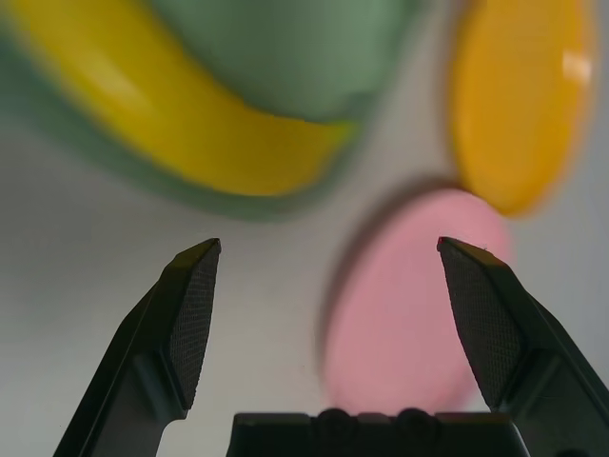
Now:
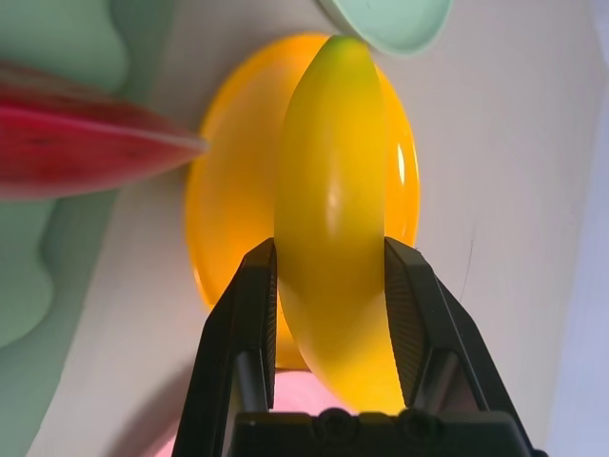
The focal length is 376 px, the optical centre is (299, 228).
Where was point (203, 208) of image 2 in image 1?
[474, 52]
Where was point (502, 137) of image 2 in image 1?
out of view
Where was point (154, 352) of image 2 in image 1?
[420, 149]
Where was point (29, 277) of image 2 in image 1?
[386, 47]
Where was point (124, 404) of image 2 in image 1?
[395, 177]
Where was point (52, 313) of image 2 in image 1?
[387, 81]
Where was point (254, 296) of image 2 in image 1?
on the gripper
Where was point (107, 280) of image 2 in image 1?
[416, 75]
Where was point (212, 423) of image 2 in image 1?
on the gripper
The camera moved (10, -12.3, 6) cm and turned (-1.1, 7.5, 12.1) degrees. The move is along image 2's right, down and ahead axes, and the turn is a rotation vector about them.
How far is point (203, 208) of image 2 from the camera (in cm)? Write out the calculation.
Match in image 1: (474, 52)
Lens distortion: small
Corrected for the turn = (474, 52) rotated by (1.1, -7.5, -12.1) degrees = (380, 24)
Shift in y = 24 - 208 = -184 px
Pixels from centre = 24 - 228 = -204 px
Depth = (focal length × move down - pixels from centre × move ahead) / shift = (376 × (-12.3) - (-204) × 6) / (-184) = (-4624.8 - (-1224)) / (-184) = -3400.8 / (-184) = 18.5 cm
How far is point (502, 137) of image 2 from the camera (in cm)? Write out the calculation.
Match in image 1: out of view, so can't triangulate
Estimated depth ≈ 38.7 cm
